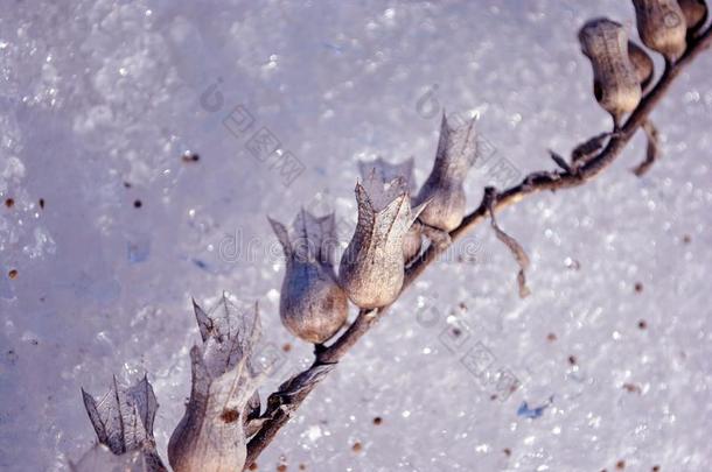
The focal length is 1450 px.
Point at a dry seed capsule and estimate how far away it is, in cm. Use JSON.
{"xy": [377, 242], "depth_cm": 26.1}
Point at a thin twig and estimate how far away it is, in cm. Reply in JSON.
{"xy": [469, 223], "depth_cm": 28.3}
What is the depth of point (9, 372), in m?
0.340
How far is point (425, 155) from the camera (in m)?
0.365
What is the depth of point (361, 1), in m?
0.367
